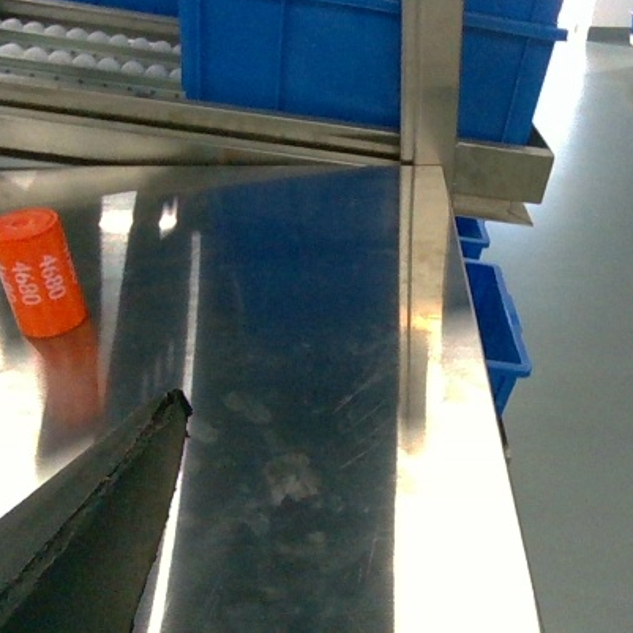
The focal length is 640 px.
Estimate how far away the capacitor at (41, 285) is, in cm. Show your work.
Real size ≈ 9.3 cm
Edge pixels: (17, 211), (58, 335)
Apparent size = √((58 − 17)² + (335 − 211)²) = 131 px
Distance = focal length × real size / apparent size = 640 × 9.3 / 131 = 45.4 cm
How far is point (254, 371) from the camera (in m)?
0.433
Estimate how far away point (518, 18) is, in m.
0.748
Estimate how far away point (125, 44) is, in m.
1.079
